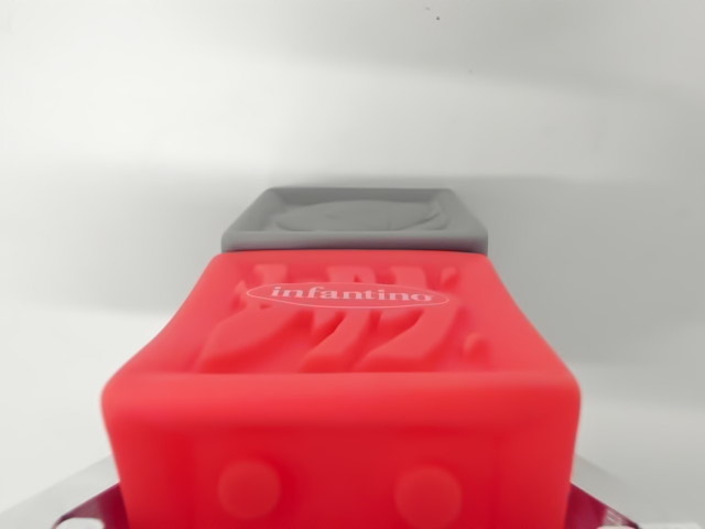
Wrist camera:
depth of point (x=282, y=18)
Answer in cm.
15 cm
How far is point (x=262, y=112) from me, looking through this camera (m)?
0.16 m
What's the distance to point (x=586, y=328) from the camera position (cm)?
17 cm
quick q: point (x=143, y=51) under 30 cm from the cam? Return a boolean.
True
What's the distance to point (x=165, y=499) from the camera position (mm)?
71 mm
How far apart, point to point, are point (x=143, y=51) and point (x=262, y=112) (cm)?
4 cm
